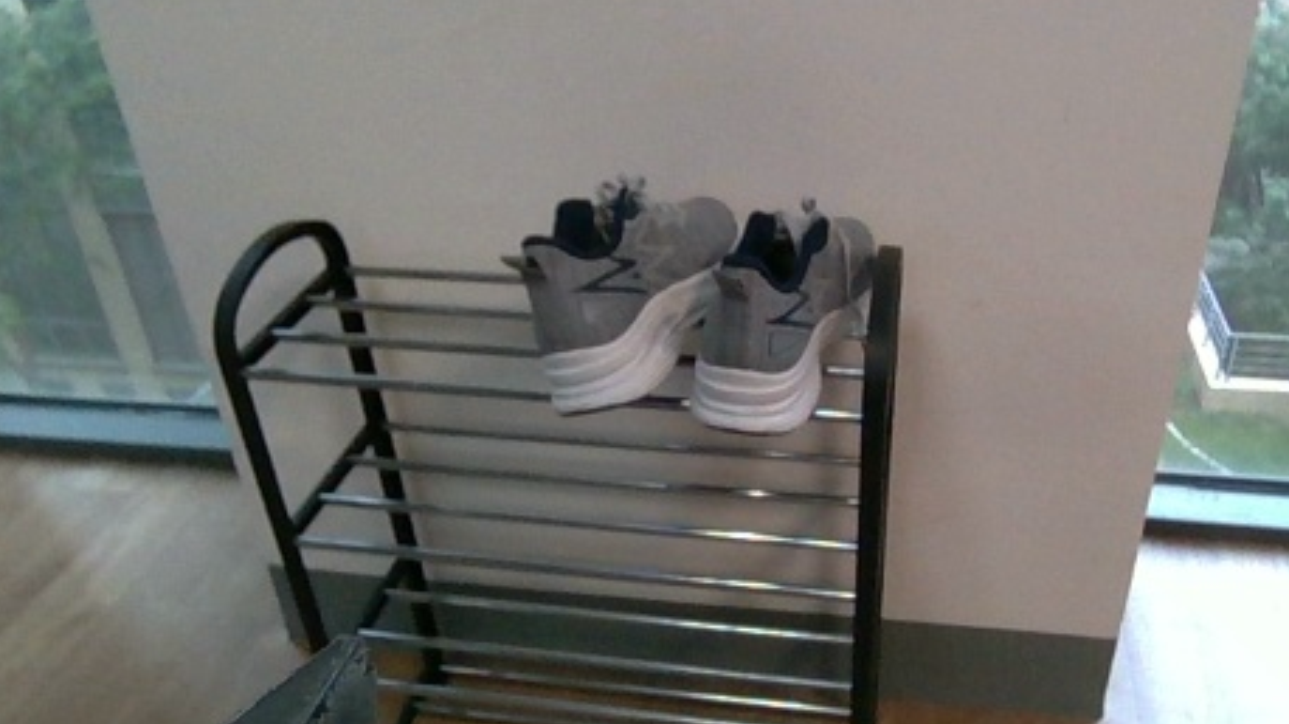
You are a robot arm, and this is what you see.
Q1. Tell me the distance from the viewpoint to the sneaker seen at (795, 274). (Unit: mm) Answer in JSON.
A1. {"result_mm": 704}

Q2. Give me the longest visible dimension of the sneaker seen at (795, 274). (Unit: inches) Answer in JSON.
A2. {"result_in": 6.0}

